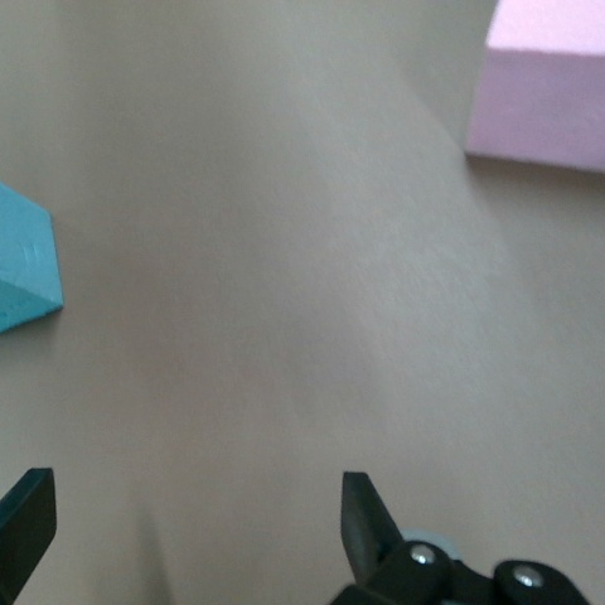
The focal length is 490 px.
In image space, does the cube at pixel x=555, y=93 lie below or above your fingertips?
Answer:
above
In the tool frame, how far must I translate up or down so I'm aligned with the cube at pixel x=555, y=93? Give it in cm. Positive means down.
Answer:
-13.3
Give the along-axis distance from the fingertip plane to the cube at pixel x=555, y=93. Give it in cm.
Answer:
2.2
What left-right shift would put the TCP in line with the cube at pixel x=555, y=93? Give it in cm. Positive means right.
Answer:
12.5
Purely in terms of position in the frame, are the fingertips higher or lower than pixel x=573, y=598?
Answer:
higher
